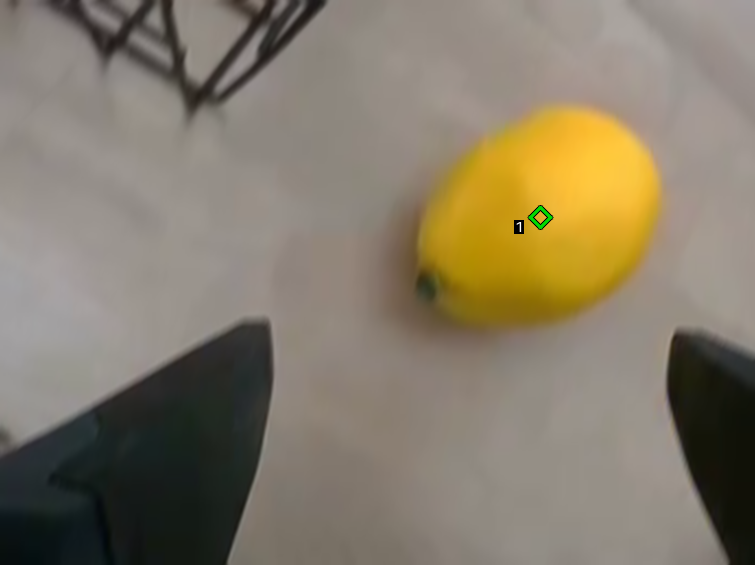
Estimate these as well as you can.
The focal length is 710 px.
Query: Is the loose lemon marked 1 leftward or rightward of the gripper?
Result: right
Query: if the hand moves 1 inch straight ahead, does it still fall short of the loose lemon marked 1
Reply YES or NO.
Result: YES
